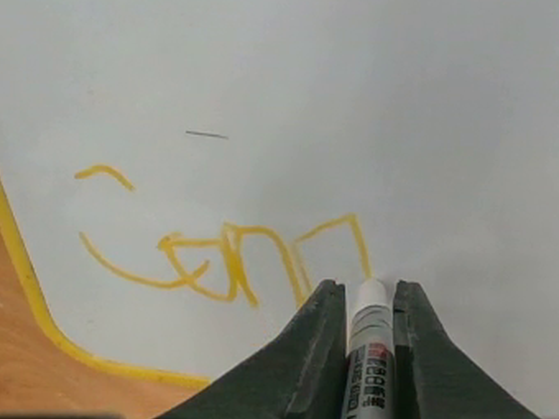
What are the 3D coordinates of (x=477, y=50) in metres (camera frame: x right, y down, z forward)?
(0.043, -0.035, 0.150)

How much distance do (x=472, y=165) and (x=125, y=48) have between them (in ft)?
0.290

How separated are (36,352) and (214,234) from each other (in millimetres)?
127

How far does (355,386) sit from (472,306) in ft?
0.325

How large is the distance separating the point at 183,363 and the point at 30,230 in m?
0.066

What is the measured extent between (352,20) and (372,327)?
0.225 ft

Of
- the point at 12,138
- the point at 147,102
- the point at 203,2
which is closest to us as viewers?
the point at 203,2

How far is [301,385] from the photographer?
0.093m

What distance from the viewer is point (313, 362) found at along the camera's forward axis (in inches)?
3.96

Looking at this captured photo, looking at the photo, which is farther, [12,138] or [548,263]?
[12,138]

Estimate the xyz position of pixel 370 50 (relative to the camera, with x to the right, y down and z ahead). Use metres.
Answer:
(0.021, -0.036, 0.158)

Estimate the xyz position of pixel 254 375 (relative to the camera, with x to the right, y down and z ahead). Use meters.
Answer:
(-0.003, 0.022, 0.097)

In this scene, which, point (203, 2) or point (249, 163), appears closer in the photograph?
point (203, 2)

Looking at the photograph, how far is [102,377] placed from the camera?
288 mm

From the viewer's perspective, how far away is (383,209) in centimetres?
18.4

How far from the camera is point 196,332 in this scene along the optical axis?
9.33 inches

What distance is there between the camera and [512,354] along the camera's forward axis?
0.667 feet

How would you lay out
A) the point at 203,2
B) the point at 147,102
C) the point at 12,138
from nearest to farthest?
the point at 203,2
the point at 147,102
the point at 12,138

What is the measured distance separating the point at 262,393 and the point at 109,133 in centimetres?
12.1

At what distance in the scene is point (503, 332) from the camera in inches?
7.82

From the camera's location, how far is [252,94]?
0.574ft

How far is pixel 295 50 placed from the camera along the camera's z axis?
16.4 cm

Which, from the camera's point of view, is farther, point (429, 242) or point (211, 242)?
point (211, 242)
